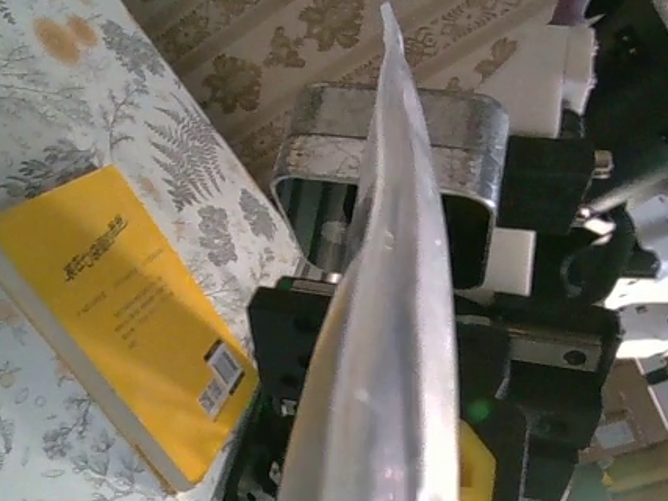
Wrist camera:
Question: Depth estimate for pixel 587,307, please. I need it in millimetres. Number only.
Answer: 169

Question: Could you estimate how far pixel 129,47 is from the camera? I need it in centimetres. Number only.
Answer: 59.9

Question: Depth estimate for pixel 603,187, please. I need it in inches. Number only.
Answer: 7.7

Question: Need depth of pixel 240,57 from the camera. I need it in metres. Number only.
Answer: 0.694

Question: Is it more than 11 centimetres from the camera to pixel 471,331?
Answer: Yes.

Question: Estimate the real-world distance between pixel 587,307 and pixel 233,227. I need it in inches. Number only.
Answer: 19.0

